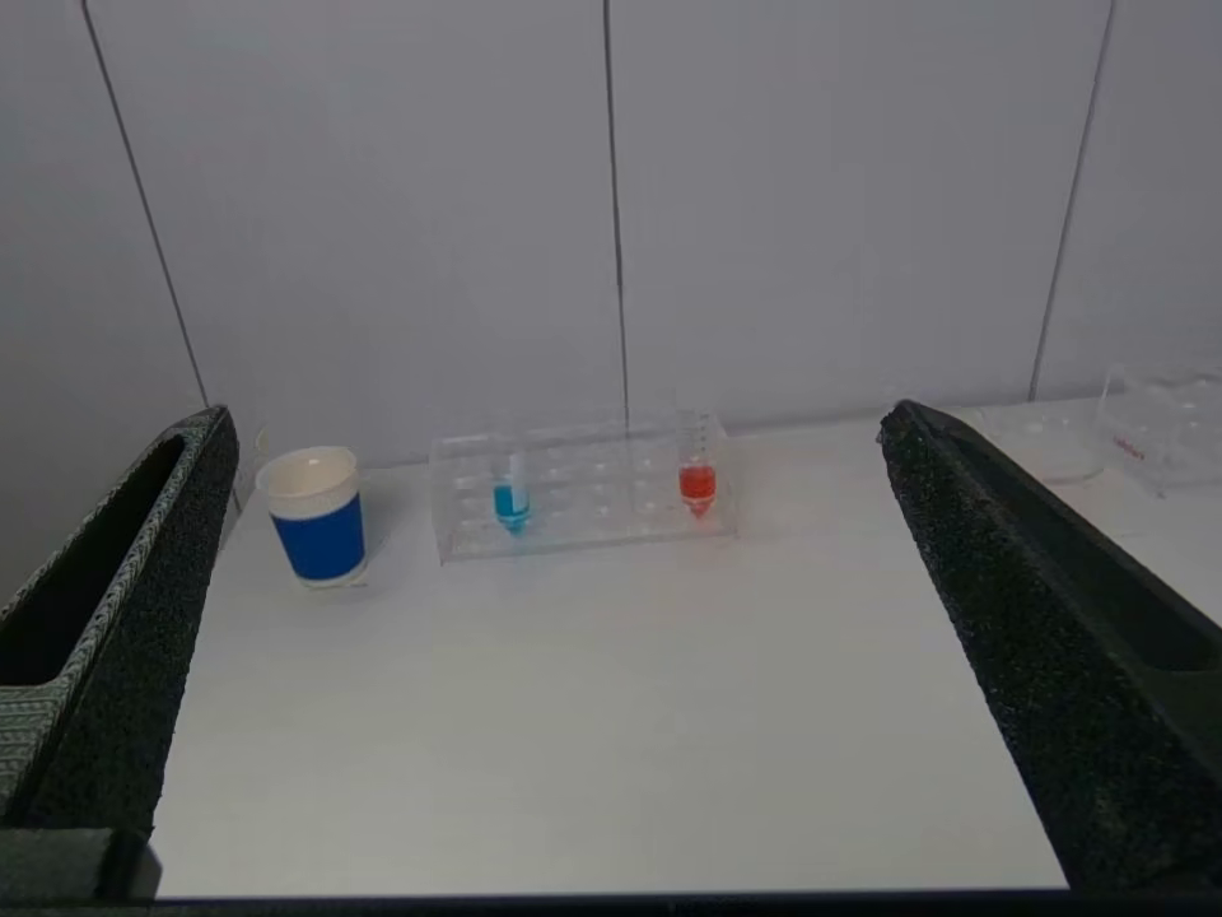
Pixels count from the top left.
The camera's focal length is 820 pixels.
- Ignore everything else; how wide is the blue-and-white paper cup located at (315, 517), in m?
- 0.066 m
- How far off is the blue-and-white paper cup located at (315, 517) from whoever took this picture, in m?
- 0.606 m
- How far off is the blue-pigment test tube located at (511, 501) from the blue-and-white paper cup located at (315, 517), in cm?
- 15.2 cm
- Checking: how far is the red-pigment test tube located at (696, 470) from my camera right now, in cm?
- 63.6 cm
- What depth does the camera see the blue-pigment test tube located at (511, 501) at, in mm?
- 652 mm
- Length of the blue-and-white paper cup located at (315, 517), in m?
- 0.109 m
